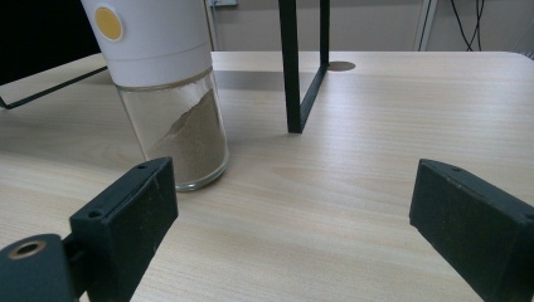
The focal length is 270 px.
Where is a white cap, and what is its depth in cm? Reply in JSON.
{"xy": [150, 33], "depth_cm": 18.0}
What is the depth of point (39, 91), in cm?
52.8
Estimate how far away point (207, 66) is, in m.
0.22
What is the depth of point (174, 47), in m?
0.19
